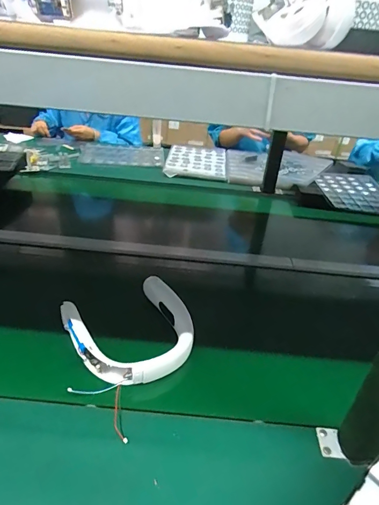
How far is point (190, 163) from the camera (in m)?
1.418
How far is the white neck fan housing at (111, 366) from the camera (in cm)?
61.0
